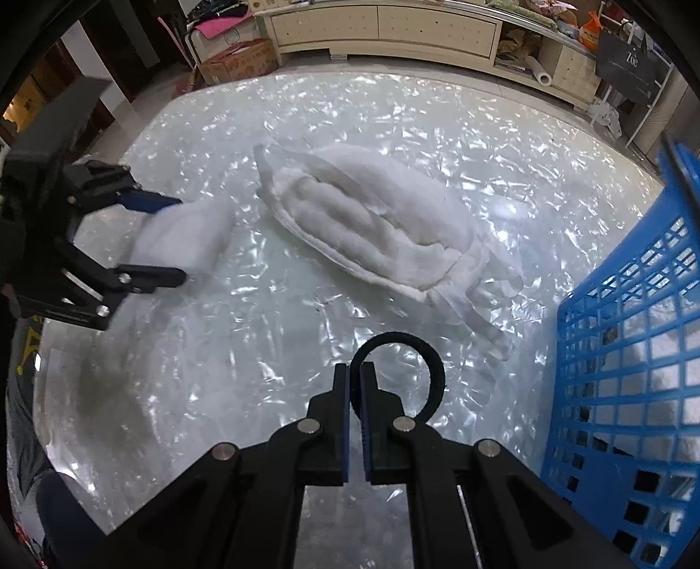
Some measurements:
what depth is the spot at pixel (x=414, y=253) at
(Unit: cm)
14.6 cm
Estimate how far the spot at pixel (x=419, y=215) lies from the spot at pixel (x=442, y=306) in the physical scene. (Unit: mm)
53 mm
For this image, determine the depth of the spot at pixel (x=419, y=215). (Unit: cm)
14.9 cm
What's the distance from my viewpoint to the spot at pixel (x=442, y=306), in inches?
5.2 in
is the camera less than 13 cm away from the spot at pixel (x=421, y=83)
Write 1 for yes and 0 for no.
0
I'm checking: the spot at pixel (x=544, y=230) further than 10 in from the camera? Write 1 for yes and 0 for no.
0
